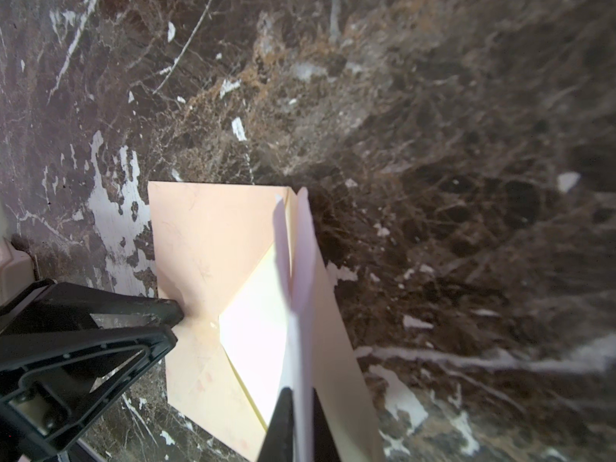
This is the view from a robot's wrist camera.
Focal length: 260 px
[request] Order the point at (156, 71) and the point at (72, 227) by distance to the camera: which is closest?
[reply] the point at (156, 71)
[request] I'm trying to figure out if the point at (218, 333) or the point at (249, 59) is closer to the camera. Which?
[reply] the point at (249, 59)
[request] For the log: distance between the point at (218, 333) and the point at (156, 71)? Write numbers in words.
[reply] fifteen centimetres
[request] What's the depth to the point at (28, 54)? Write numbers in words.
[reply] twenty-three centimetres
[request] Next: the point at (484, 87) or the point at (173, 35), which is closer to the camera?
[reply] the point at (484, 87)
